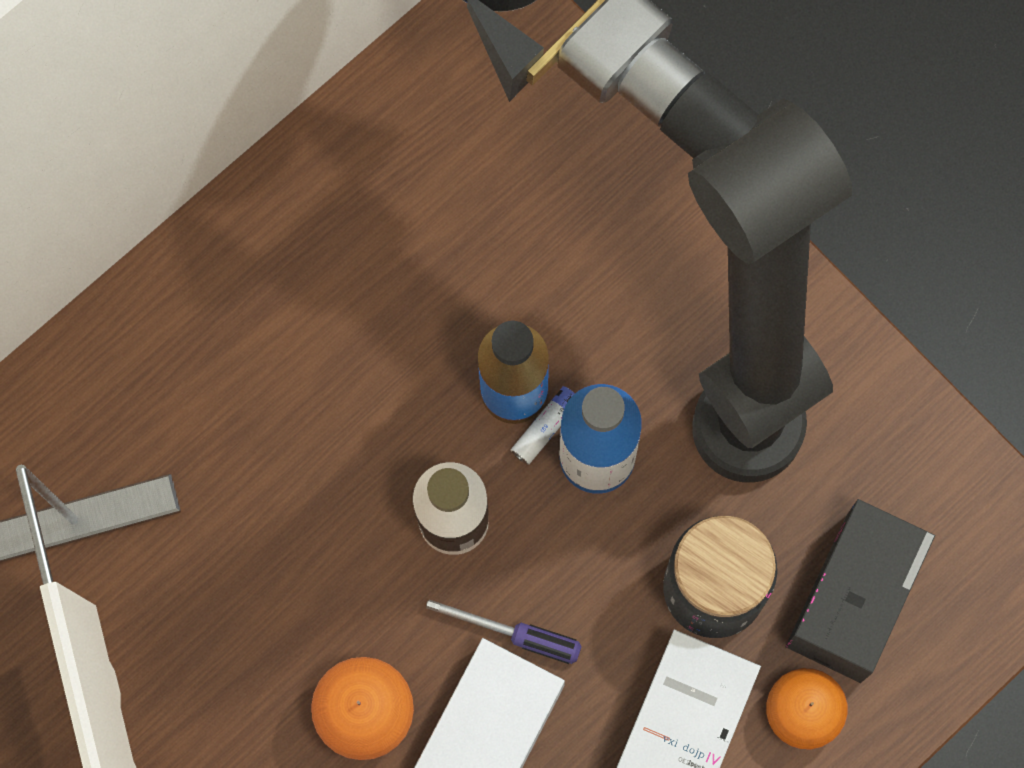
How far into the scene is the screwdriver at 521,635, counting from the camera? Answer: ~1.86 m
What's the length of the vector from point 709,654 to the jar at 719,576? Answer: ~0.07 m
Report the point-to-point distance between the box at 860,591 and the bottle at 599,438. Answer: ~0.23 m
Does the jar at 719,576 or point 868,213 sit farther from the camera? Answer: point 868,213
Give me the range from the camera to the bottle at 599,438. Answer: ~1.76 m
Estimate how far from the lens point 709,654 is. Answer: ~1.81 m
